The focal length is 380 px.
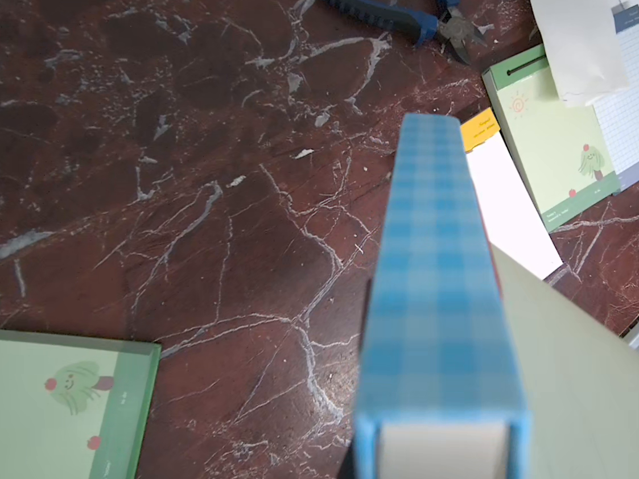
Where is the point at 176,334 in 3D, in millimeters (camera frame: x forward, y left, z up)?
(294, 91, -58)

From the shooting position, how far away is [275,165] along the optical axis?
0.952 feet

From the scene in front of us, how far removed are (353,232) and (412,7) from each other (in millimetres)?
179

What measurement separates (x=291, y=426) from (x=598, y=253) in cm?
30.6

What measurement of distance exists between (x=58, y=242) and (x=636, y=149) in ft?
1.53

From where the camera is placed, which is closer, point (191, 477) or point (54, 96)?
point (54, 96)

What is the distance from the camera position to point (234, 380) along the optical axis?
300 mm

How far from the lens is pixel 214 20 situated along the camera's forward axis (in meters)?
0.28

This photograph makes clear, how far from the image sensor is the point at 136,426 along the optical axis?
284 millimetres

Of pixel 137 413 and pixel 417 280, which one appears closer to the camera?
pixel 417 280

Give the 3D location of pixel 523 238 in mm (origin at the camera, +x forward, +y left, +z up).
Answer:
(299, -174, 0)

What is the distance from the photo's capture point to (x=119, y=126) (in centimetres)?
28.1

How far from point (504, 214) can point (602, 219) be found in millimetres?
119

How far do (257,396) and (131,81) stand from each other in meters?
0.22

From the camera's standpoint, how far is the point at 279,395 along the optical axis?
30.4 cm

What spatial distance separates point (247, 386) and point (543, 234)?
261 mm

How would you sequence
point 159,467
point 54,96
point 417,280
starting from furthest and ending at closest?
point 159,467
point 54,96
point 417,280

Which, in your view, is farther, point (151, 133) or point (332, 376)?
point (332, 376)

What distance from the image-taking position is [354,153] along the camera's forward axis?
11.59 inches

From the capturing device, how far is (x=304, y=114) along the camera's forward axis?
289 millimetres

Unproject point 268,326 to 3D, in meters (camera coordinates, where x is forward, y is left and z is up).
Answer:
(0.299, 0.032, -0.057)

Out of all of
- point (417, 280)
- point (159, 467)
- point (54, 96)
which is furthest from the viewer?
point (159, 467)

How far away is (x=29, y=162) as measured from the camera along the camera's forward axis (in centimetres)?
27.9
